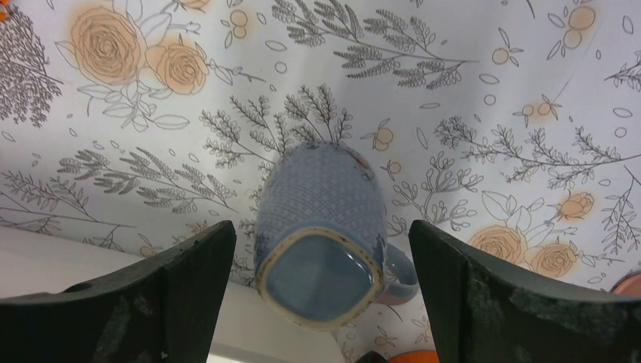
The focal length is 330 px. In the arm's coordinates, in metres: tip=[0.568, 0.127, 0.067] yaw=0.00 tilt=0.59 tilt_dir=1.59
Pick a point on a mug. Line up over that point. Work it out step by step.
Mug: pixel (323, 253)
Spot straight below the gripper: (321, 225)
Offset right in the picture ≈ 0.002 m
Offset up in the picture ≈ 0.004 m
Picture right, in the arm's axes = (cos(yaw), sin(yaw)) = (cos(0.00), sin(0.00)) = (1.000, 0.000)
Picture up, in the arm's axes = (-sin(yaw), cos(yaw)) = (0.000, 1.000)
Move = offset right * picture right + offset up * picture up = 0.002 * (1.000, 0.000) + 0.004 * (0.000, 1.000) = (0.002, 0.004) m
Goal = tip + move = (0.568, 0.127) + (0.002, 0.004) = (0.570, 0.131) m
Distance to move = sqrt(0.002^2 + 0.004^2) = 0.004 m
Lined up already (within 0.02 m)? 0.004 < 0.02, so yes
